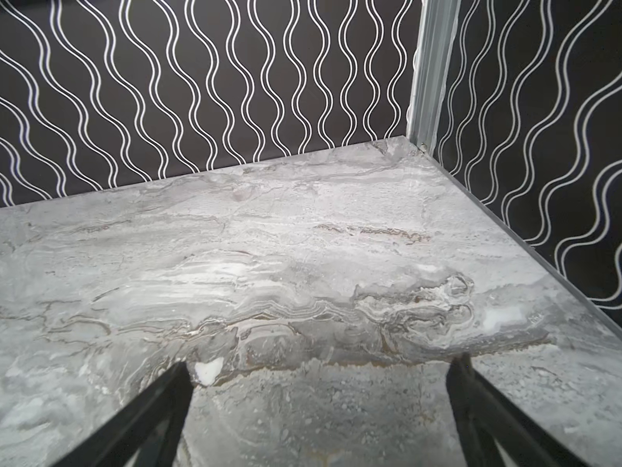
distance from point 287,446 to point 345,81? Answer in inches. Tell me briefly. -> Roughly 17.2 in in a straight line.
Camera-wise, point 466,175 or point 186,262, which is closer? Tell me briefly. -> Closer: point 186,262
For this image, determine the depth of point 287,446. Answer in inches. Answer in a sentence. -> The camera is 6.3 in from point 287,446.
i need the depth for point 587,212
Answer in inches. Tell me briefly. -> Depth: 9.1 in.
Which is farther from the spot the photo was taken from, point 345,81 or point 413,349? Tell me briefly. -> Probably point 345,81.
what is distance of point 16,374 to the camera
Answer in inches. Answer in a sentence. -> I'd say 8.4 in.
